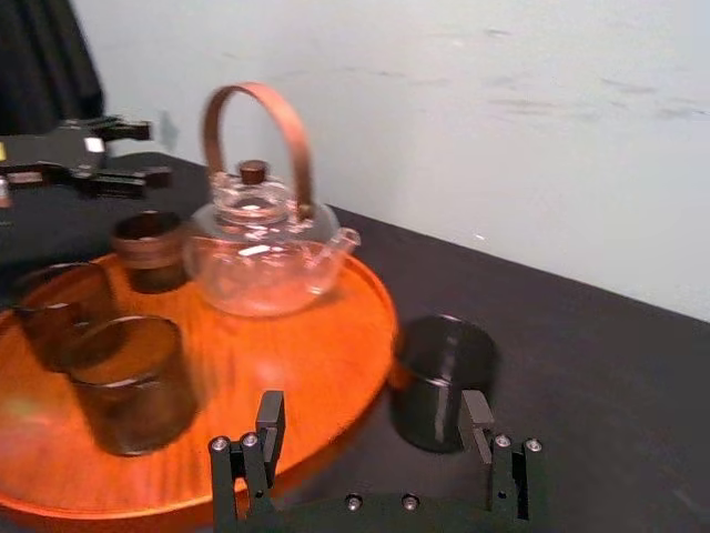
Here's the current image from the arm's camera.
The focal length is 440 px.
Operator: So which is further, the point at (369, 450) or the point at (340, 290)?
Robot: The point at (340, 290).
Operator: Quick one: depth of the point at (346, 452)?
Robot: 26.8 centimetres.
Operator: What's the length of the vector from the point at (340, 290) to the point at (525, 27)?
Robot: 29.0 centimetres.
